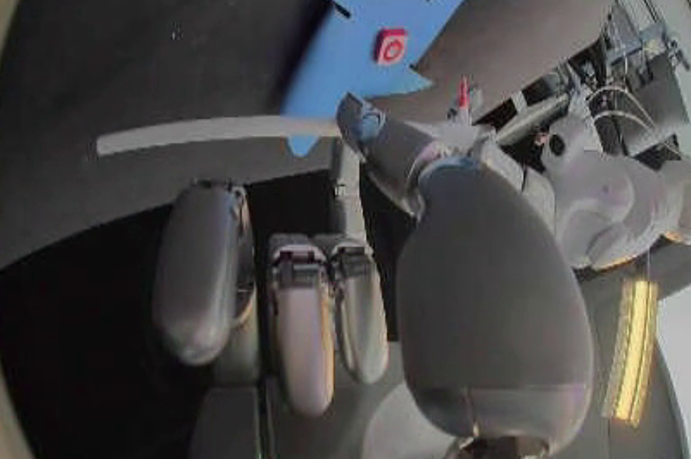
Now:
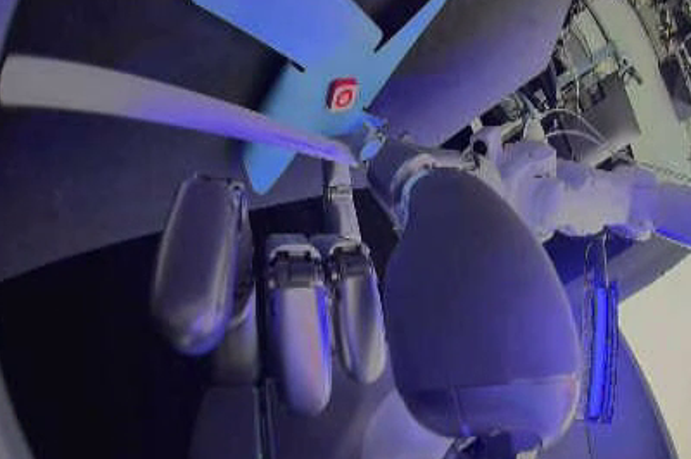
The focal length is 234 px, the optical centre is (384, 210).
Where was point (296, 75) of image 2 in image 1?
[340, 21]
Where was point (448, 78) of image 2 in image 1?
[498, 40]
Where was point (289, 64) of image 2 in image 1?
[333, 8]
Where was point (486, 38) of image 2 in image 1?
out of view
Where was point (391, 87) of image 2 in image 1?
[440, 44]
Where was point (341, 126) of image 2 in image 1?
[386, 85]
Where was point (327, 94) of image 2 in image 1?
[374, 45]
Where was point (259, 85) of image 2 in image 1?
[301, 30]
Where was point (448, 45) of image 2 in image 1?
[501, 2]
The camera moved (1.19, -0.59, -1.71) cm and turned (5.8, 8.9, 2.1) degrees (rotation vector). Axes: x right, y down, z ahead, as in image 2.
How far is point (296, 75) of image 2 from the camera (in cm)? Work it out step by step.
In image 1: (340, 21)
Lens distortion: too large to triangulate
Estimated depth ~ 15.7 cm
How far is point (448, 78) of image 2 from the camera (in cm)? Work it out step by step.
In image 1: (498, 40)
Lens distortion: too large to triangulate
Estimated depth ~ 35.0 cm
